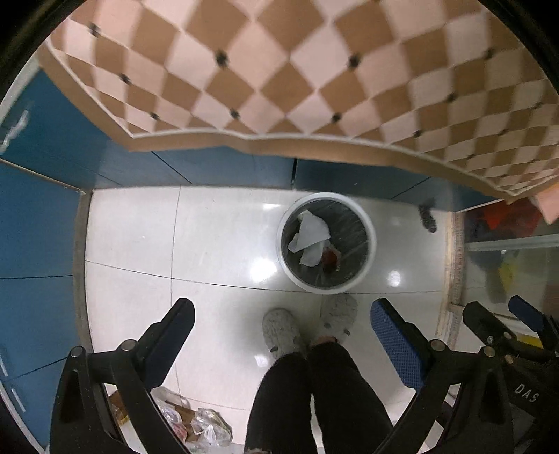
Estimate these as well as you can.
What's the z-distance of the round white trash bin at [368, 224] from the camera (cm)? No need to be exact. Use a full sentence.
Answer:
The round white trash bin at [368, 224] appears at a camera distance of 48 centimeters.
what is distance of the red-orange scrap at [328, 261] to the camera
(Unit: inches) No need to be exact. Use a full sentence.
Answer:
Along the camera's viewing axis, the red-orange scrap at [328, 261] is 25 inches out.
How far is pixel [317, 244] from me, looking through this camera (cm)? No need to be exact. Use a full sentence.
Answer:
The z-distance from the camera to pixel [317, 244] is 54 centimeters.
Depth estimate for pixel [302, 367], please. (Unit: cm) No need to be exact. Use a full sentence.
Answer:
The estimated depth of pixel [302, 367] from the camera is 51 centimeters.
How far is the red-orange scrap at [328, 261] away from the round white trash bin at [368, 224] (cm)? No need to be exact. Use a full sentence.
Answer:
The actual distance between the red-orange scrap at [328, 261] and the round white trash bin at [368, 224] is close to 19 centimeters.
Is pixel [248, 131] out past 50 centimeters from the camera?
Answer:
nope
